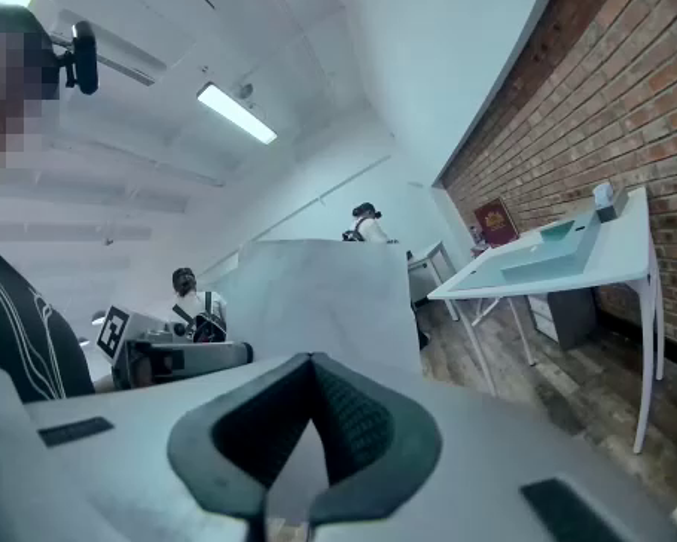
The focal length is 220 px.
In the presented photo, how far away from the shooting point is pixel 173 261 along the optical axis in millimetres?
4368

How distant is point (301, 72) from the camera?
1.861 metres

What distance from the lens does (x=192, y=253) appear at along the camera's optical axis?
4293 millimetres

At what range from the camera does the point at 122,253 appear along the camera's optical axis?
355.1cm

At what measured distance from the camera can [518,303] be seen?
4.163 feet

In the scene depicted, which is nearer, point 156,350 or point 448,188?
point 156,350

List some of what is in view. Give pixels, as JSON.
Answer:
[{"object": "paper", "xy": [316, 283]}]

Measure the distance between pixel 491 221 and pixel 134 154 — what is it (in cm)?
350.9

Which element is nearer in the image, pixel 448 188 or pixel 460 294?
pixel 460 294

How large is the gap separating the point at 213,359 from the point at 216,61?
2.458 meters

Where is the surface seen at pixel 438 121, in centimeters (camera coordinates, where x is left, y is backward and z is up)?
(-81.6, -146.6, 114.0)

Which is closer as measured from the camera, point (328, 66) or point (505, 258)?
point (505, 258)

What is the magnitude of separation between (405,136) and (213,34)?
232.9cm

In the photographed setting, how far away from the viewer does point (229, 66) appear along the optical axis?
4.720ft

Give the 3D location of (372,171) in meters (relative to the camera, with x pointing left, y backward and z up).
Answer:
(-0.520, -3.055, 1.422)

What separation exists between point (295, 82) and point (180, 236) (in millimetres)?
4108

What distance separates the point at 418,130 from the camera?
1935 millimetres

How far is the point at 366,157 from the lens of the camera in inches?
119.32
